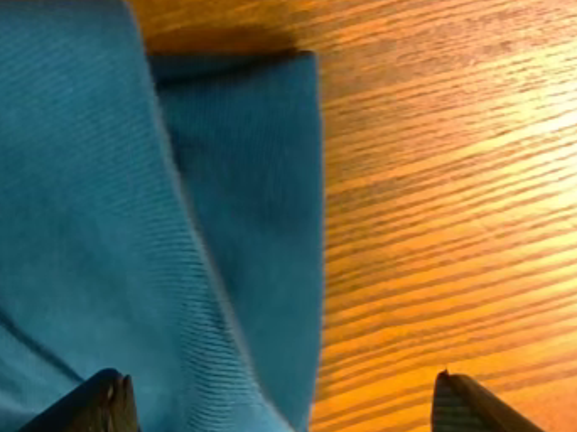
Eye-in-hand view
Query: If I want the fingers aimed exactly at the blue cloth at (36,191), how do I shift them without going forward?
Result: left 7.0 centimetres / up 0.9 centimetres
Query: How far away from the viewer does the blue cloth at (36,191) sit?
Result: 15.3 centimetres
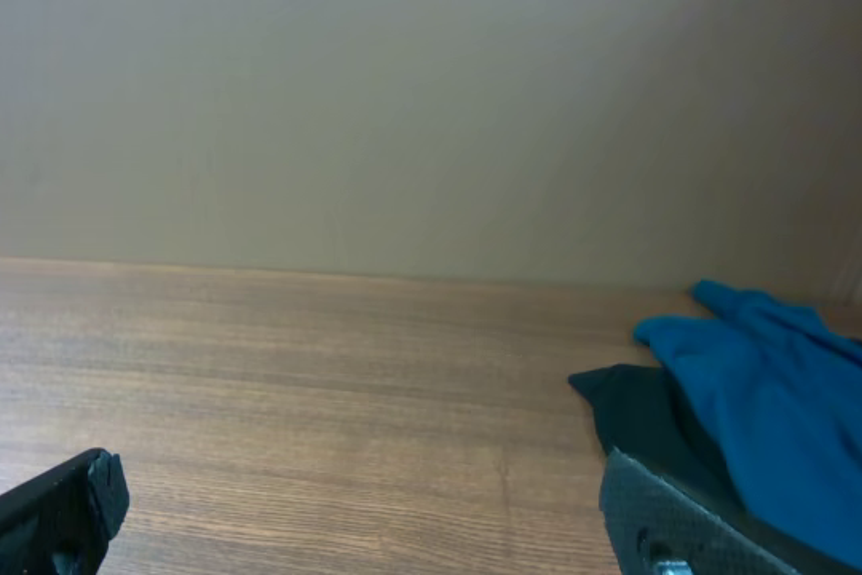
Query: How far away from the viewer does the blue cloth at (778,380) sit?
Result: 40.0 centimetres
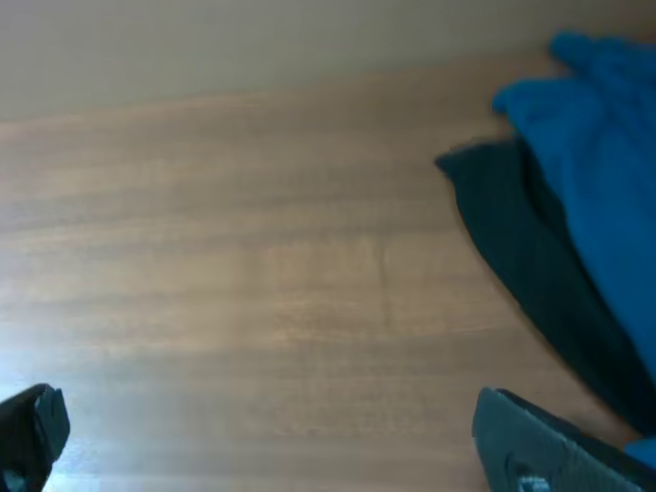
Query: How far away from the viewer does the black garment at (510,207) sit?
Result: 35.7 centimetres
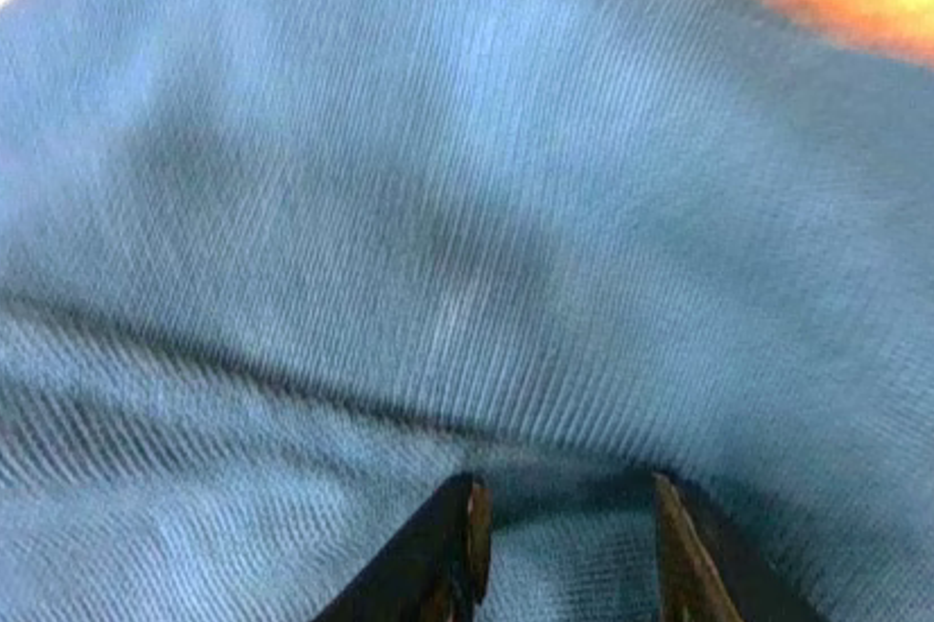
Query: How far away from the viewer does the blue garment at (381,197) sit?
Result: 12.1 centimetres
